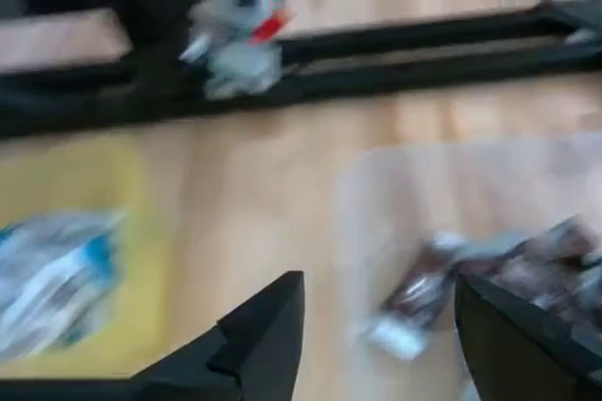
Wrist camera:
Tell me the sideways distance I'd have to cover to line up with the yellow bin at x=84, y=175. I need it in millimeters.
194 millimeters left.
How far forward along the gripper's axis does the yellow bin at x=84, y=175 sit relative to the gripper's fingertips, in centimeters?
That'd be 17.8 centimeters.
